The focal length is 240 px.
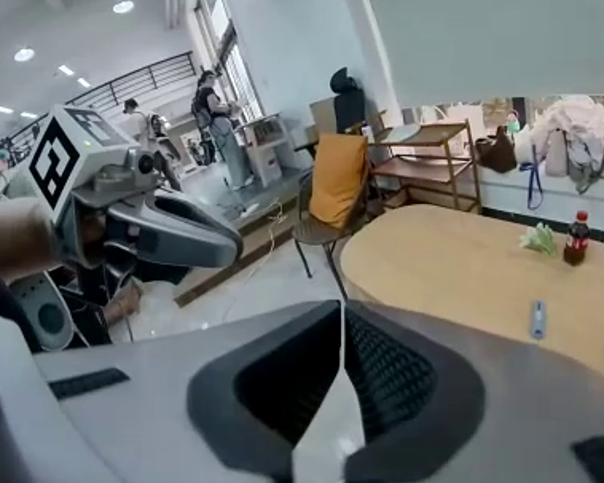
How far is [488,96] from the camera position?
988 millimetres

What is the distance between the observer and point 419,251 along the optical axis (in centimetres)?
77.6

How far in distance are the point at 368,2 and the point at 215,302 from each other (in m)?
2.542

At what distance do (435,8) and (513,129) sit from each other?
35.86 inches

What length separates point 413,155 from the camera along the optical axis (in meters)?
1.513

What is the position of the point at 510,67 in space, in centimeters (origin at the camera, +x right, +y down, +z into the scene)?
(111.2, -89.6, 76.8)

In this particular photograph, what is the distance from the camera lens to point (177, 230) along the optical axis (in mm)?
183

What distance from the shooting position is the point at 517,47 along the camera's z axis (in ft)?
2.187

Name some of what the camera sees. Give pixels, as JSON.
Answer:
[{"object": "bottle", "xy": [577, 238]}]

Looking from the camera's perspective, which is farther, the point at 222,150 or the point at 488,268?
the point at 222,150

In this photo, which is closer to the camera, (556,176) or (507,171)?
(556,176)

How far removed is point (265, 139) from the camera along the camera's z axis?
2.684 m

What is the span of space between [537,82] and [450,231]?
1.018m

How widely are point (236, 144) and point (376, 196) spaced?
71.54 inches

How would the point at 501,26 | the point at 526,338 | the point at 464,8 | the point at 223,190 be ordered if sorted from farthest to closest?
the point at 223,190, the point at 464,8, the point at 501,26, the point at 526,338

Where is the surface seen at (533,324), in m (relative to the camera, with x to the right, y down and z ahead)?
(0.507, 0.224, 0.404)

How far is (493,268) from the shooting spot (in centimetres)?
57.4

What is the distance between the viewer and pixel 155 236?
17.8 centimetres
